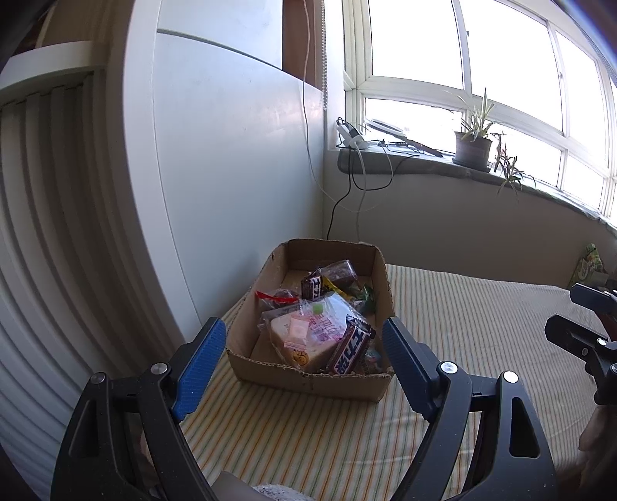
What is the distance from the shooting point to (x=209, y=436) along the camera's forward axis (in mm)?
172

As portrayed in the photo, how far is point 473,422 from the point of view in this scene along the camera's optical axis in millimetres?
161

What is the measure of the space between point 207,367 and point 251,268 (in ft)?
1.10

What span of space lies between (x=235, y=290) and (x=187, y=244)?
13.9cm

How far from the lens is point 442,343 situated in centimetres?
27.4

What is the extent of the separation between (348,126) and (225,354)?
814mm

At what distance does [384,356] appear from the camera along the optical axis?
0.24 metres

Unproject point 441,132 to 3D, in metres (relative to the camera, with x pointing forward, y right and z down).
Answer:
(1.136, 0.844, -0.763)

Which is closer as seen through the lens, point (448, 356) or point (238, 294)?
point (448, 356)

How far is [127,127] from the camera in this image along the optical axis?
0.14 m

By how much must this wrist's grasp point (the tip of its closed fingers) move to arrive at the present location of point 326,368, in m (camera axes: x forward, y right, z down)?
(0.090, 0.023, 0.078)

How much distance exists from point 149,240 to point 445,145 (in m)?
1.56

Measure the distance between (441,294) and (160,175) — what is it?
1.475 feet

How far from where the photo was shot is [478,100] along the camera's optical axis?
0.91m

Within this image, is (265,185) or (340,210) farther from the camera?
(340,210)

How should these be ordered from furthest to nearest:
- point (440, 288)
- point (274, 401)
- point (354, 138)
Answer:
1. point (354, 138)
2. point (440, 288)
3. point (274, 401)

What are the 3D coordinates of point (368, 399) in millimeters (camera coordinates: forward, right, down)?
(206, 67, 147)

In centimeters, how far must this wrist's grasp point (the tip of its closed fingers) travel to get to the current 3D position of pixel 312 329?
13.4

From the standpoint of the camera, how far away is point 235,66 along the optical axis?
0.25 metres

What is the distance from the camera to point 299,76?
593mm

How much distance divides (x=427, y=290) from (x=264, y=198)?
1.104 feet

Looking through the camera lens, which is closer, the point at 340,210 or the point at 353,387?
the point at 353,387

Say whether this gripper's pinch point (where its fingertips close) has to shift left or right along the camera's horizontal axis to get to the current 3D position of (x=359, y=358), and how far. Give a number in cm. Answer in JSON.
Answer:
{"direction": "right", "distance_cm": 5.7}

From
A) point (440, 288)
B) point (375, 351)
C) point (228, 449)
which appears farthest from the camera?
point (440, 288)

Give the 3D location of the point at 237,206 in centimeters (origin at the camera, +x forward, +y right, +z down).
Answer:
(34.5, -10.0, -7.5)

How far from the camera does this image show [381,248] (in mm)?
766

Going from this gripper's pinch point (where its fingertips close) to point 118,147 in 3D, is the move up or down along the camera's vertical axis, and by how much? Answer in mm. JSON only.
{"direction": "up", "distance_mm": 129}
